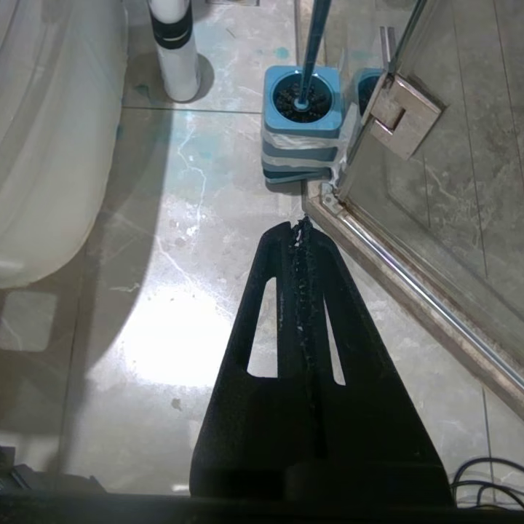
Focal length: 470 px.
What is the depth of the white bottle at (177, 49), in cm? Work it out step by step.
True size ≈ 5.4 cm
Edge pixels: (157, 52), (195, 47)
Size in the image = √((195 − 157)² + (52 − 47)²) = 38 px
Distance = focal length × true size ÷ size in the image = 470 × 5.4 ÷ 38 = 66.8 cm
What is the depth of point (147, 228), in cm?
71.2
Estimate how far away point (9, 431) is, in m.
0.626
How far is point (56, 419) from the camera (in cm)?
63.1
